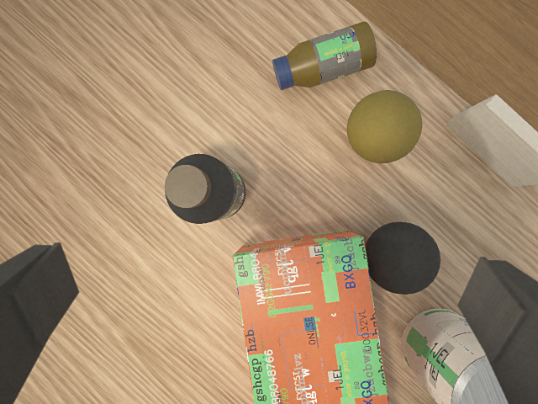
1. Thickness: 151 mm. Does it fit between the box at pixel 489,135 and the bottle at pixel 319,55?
no
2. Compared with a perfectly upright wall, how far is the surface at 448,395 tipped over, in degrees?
1
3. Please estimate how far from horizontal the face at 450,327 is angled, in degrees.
90
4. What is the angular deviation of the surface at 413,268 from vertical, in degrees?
82
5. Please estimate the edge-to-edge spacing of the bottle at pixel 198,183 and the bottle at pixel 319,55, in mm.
92
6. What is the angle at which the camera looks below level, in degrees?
87
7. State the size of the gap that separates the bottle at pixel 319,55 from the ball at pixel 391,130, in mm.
29
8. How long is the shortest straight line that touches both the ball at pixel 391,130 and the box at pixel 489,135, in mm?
40
